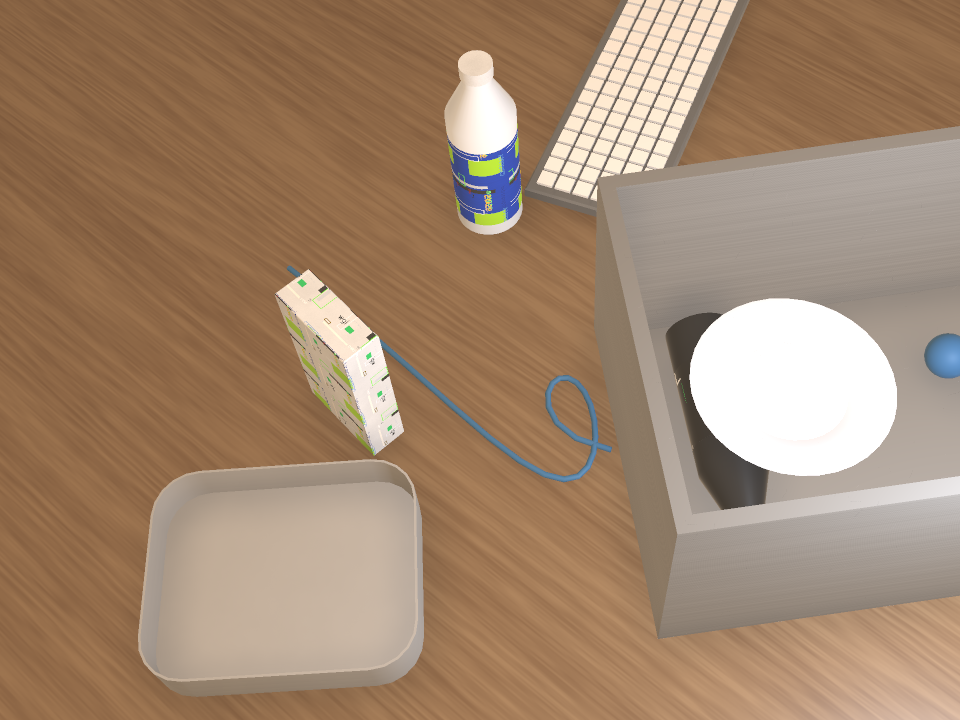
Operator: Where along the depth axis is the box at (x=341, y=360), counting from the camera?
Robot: That's 36.8 inches.
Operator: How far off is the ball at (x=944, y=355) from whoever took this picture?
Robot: I'd estimate 41.1 inches.
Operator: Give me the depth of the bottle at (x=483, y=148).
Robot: The bottle at (x=483, y=148) sits about 42.5 inches away.
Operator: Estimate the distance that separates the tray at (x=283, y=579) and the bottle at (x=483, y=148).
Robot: About 16.3 inches apart.
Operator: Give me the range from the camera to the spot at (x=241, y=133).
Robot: Depth: 50.4 inches.
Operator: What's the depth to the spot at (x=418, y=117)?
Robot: The depth is 50.2 inches.
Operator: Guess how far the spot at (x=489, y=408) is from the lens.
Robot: Roughly 43.0 inches.
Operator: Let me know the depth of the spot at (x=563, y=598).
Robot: Depth: 39.2 inches.
